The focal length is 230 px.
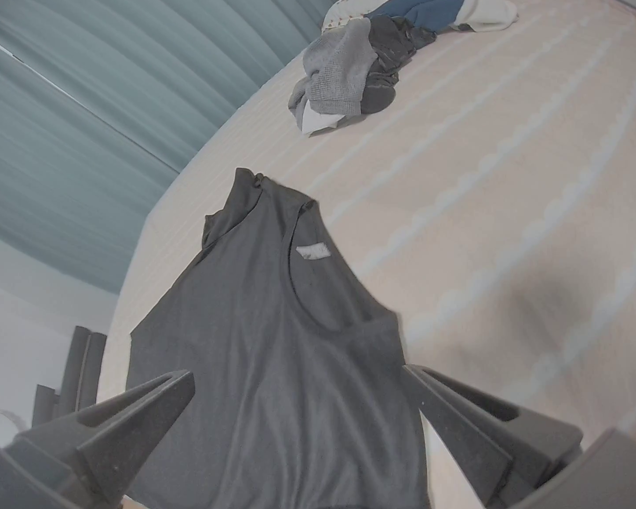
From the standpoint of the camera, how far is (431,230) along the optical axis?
0.191 metres

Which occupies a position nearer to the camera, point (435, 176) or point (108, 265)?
point (435, 176)

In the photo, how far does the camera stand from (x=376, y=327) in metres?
0.173

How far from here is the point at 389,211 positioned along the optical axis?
0.225m

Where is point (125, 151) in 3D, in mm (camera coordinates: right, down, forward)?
(-1268, -703, 1118)

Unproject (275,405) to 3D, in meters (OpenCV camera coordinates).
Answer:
(-0.037, 0.142, 0.186)

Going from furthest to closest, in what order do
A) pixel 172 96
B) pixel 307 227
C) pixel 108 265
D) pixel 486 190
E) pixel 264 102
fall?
1. pixel 108 265
2. pixel 172 96
3. pixel 264 102
4. pixel 307 227
5. pixel 486 190

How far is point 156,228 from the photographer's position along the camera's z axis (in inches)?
34.20

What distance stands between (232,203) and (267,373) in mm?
280

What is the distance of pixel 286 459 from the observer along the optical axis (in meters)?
0.154

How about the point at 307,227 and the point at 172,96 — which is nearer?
the point at 307,227

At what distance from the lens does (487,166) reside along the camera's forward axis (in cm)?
18.1

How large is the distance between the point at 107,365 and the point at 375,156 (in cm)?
107.0

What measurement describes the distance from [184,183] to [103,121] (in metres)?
0.887

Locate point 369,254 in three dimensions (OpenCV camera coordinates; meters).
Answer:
(0.049, 0.000, 0.217)

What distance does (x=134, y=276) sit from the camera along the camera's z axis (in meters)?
0.778

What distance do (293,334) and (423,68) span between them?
0.446 m

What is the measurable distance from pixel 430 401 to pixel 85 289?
2.852 metres

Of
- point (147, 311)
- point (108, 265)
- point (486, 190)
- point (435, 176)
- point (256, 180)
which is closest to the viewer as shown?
point (486, 190)

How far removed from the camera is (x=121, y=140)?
106.2 cm

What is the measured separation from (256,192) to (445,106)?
307 millimetres

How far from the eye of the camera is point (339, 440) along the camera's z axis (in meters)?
0.144

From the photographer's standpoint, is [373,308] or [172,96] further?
[172,96]
